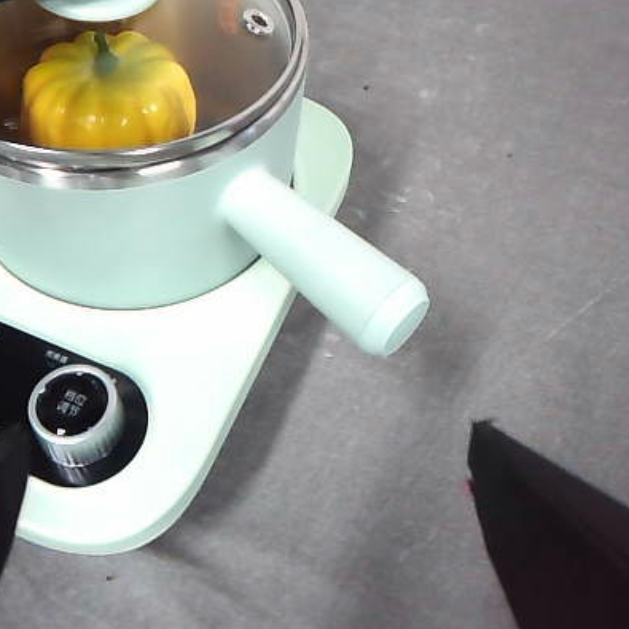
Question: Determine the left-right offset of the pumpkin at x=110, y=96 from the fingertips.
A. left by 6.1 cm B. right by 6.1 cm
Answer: A. left by 6.1 cm

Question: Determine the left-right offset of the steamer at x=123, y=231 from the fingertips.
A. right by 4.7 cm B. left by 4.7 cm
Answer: B. left by 4.7 cm

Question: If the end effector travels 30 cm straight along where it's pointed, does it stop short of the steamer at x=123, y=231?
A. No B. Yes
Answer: A. No

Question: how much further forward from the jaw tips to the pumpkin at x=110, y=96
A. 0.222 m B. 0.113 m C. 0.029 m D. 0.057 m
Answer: A. 0.222 m

